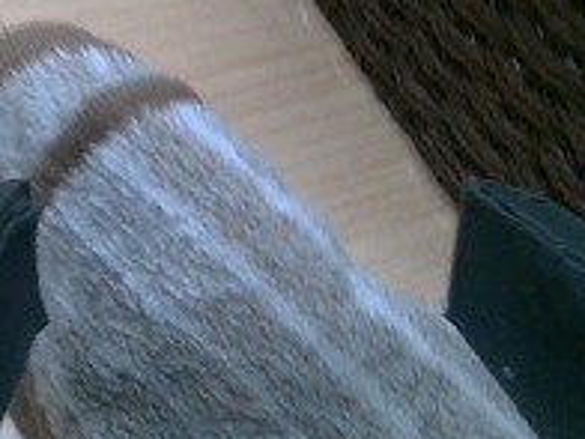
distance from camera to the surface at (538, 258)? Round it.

About 8 centimetres.

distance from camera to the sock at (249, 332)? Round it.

About 13 centimetres.

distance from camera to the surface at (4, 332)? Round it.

About 8 centimetres.

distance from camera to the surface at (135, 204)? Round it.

About 13 centimetres.

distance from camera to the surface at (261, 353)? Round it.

About 13 centimetres.

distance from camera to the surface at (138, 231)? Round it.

About 13 centimetres.

